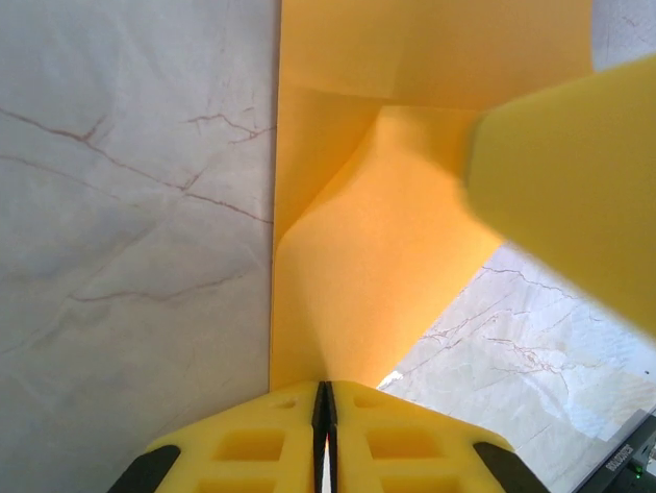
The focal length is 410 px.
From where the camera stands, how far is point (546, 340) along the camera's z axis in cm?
17.0

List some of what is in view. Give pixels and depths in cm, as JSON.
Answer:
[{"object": "marble table", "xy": [129, 204], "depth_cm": 5.7}]

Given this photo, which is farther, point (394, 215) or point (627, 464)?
point (627, 464)

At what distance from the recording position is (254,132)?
0.07 metres

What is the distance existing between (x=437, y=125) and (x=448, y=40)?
17mm

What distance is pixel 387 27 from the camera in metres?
0.07

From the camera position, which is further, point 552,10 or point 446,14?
point 552,10

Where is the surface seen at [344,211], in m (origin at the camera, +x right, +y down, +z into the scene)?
(0.003, -0.007, 0.080)

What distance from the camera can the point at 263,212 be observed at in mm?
71

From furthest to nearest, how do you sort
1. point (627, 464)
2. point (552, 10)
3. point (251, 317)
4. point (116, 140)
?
1. point (627, 464)
2. point (552, 10)
3. point (251, 317)
4. point (116, 140)

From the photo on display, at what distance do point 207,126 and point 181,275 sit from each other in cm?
2.4

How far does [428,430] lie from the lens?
0.07 metres

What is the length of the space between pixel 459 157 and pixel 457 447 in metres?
0.06

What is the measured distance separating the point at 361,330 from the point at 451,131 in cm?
4.9

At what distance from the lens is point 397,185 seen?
0.280 feet

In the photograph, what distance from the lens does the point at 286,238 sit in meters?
0.07

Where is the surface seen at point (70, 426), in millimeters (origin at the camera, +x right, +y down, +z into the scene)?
(-39, 27, 61)

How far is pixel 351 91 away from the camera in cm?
7.3
